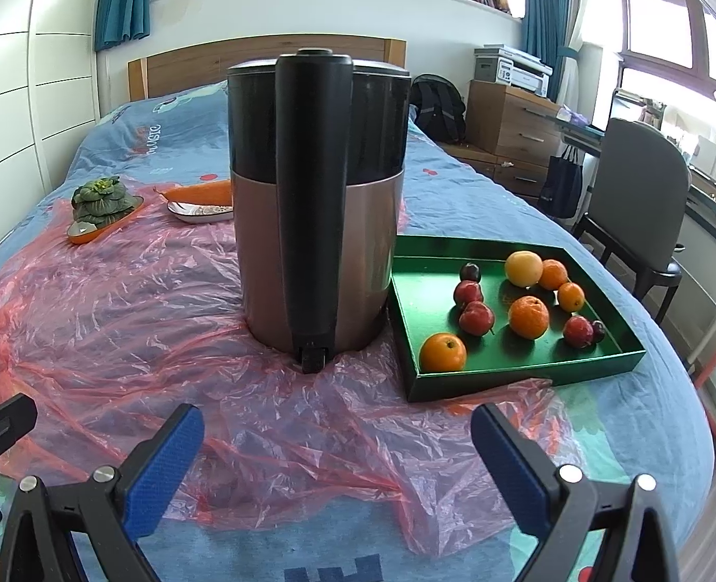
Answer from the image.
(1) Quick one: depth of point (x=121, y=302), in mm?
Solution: Looks like 290 millimetres.
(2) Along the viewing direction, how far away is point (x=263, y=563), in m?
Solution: It's 0.133 metres away.
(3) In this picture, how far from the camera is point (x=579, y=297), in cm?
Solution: The camera is 32.2 centimetres from point (x=579, y=297).
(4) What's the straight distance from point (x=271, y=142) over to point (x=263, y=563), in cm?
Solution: The distance is about 25.5 centimetres.
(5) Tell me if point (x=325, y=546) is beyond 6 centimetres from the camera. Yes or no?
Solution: Yes
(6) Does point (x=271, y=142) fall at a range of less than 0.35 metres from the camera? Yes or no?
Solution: Yes
